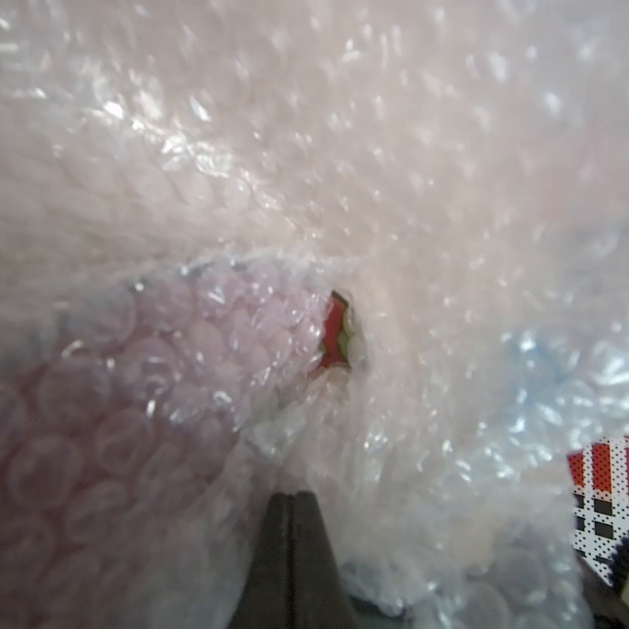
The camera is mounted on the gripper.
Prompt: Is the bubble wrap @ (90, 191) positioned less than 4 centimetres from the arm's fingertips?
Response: no

